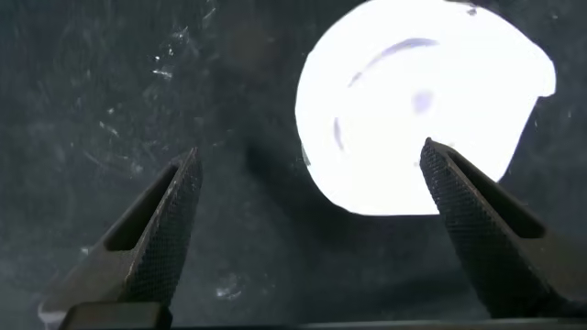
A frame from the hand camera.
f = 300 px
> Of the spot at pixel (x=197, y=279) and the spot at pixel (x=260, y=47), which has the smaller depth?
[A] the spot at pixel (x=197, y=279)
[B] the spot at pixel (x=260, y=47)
B
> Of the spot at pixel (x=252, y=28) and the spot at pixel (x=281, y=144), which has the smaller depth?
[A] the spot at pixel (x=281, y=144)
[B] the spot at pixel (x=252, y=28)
B
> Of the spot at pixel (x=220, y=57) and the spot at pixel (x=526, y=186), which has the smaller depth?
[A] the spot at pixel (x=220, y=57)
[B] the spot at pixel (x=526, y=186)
A
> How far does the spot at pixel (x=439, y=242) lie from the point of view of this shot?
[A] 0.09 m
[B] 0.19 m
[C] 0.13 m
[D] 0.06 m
B
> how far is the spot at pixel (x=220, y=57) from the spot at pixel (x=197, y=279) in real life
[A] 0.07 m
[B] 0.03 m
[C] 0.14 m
C
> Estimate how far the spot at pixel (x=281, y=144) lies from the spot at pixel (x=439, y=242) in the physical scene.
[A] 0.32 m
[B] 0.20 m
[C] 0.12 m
C
